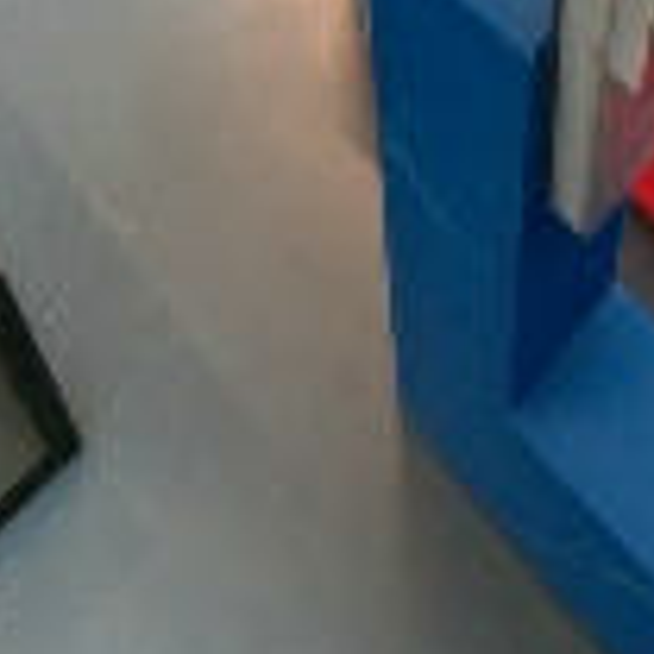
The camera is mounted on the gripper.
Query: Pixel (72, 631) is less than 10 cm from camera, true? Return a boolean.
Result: false
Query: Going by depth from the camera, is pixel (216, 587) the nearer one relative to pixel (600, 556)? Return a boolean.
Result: false
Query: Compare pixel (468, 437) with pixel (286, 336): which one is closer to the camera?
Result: pixel (468, 437)
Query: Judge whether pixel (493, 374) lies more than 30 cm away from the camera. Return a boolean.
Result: false
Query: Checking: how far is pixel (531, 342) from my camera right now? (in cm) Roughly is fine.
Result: around 17 cm
